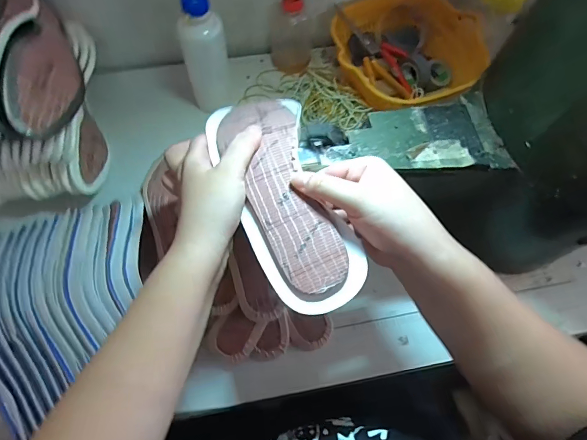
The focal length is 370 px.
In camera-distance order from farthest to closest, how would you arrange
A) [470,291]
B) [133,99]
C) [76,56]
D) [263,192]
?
[133,99]
[76,56]
[263,192]
[470,291]

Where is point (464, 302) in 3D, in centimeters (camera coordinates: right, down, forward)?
(12.7, 6.1, 27.4)

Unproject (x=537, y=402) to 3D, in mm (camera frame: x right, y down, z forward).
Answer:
(184, 137, 278)

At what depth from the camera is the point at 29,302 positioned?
392mm

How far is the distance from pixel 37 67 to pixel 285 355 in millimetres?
397

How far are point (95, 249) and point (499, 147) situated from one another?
1.438 ft

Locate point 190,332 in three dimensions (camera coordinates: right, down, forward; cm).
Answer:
(-7.9, 8.7, 28.6)

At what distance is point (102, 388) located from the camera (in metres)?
0.250

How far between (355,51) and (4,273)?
566mm

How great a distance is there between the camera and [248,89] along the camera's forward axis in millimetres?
586

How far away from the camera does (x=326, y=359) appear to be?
44.1cm

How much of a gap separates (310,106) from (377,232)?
1.061ft

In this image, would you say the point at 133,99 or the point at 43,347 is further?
the point at 133,99

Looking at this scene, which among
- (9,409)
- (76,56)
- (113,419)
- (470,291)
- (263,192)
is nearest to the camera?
(113,419)

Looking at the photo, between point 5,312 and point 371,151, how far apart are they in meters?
0.403

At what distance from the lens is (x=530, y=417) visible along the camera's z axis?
0.283 meters

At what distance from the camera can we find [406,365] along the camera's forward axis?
1.471ft

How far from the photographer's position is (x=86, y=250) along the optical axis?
0.417 meters

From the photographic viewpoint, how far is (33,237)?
42.4 centimetres

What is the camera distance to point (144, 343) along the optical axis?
0.876ft

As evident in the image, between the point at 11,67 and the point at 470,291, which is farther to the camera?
the point at 11,67

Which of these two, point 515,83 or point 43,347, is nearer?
point 515,83

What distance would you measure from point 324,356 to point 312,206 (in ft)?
0.726
